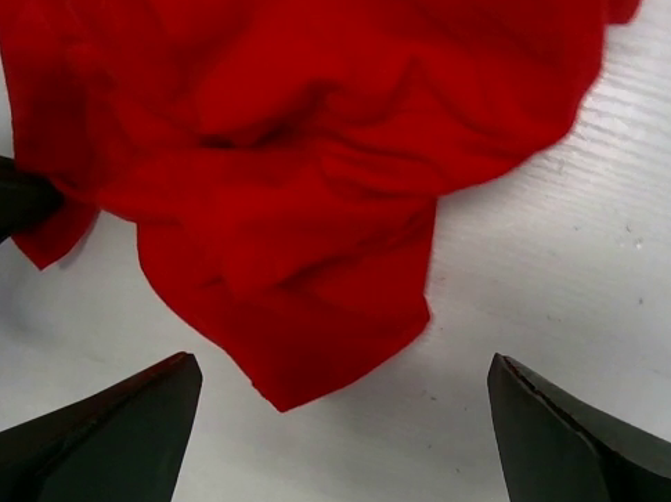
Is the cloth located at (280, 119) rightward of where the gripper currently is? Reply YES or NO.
NO
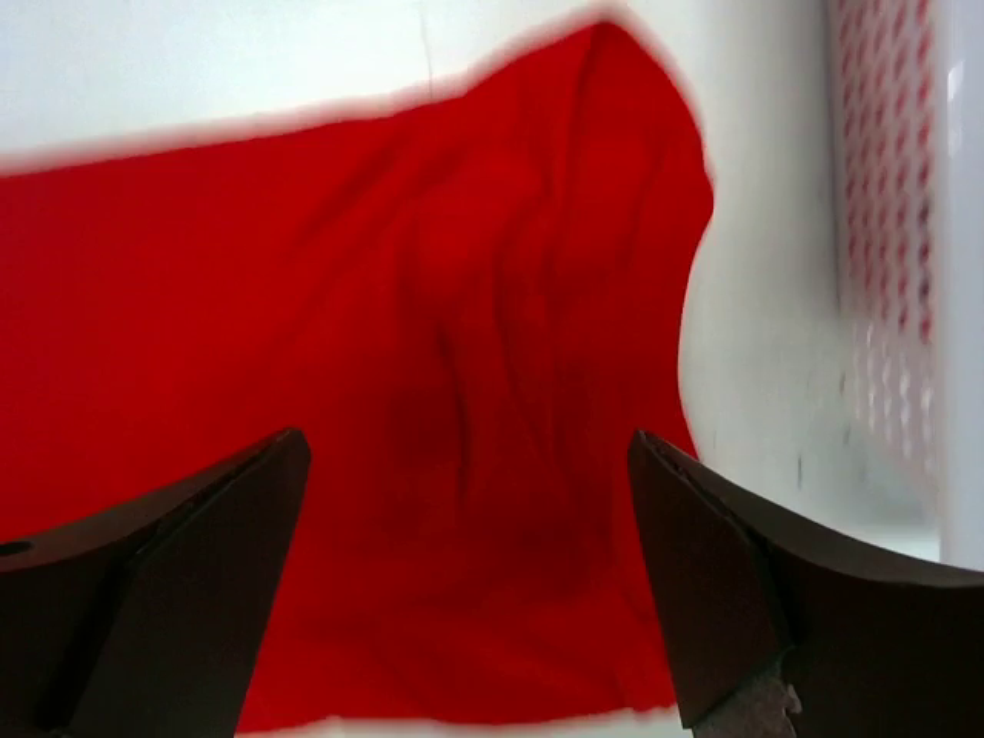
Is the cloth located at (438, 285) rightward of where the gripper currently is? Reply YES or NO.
NO
